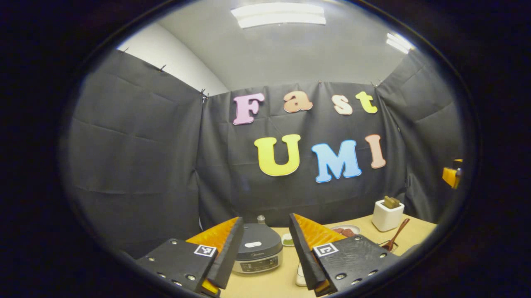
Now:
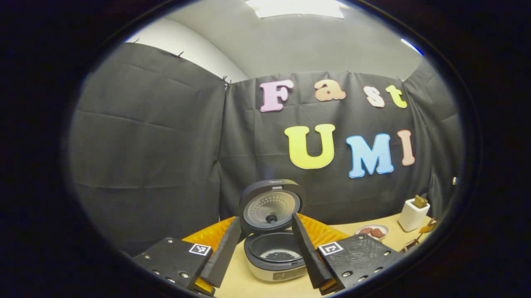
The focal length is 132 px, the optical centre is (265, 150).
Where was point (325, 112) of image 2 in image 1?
[292, 123]
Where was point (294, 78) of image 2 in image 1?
[266, 91]
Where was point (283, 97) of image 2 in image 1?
[254, 111]
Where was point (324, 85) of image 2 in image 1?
[293, 97]
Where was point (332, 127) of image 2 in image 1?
[298, 137]
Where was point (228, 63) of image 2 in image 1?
[209, 74]
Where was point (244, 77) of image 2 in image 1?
[223, 88]
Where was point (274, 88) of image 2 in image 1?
[246, 102]
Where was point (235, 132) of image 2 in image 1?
[211, 144]
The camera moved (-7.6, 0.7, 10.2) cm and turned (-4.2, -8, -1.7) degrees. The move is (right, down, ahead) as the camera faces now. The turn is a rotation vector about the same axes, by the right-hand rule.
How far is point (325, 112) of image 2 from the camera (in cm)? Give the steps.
Same point in image 1: (292, 123)
Lens distortion: too large to triangulate
Estimated depth ≈ 86.9 cm
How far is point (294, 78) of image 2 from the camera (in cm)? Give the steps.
Same point in image 1: (266, 91)
Lens distortion: too large to triangulate
Estimated depth ≈ 101.6 cm
